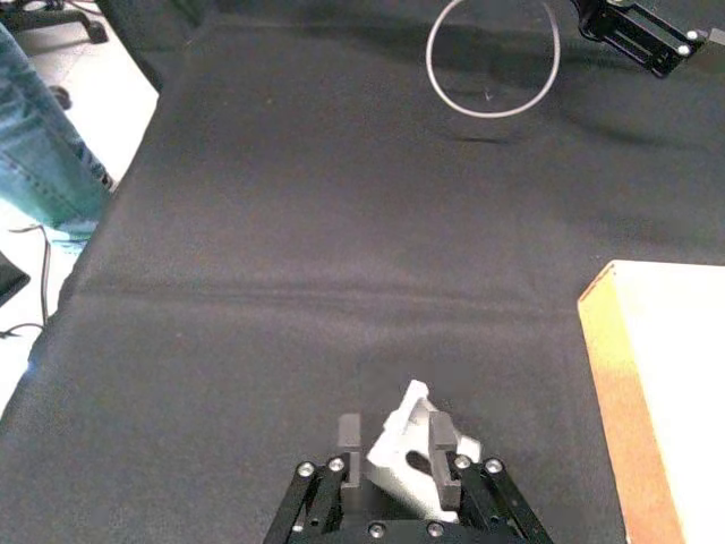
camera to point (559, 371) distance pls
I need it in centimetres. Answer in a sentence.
From where the picture was taken, point (559, 371) is about 22.5 centimetres away.
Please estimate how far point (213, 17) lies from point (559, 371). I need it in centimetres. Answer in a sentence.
As the crow flies, point (213, 17) to point (559, 371) is 38.6 centimetres.
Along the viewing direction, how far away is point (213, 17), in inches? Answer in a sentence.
From where the picture was taken, point (213, 17) is about 15.0 inches away.
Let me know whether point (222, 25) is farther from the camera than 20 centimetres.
Yes.
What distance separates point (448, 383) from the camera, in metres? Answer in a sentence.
Relative to the camera, point (448, 383) sits at a depth of 0.220 metres.
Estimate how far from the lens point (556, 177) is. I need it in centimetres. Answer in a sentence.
The estimated depth of point (556, 177) from the camera is 29.7 centimetres.
